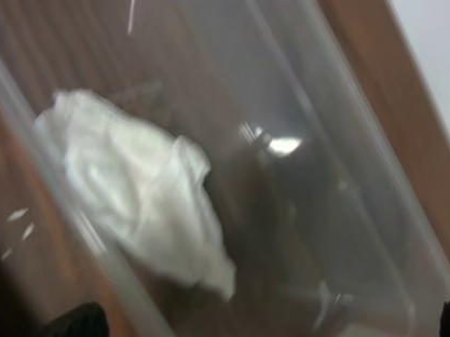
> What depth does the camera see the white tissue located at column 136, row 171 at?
18.8 centimeters
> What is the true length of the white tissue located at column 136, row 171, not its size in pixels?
12.6 centimeters
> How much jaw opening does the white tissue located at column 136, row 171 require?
6.6 centimeters
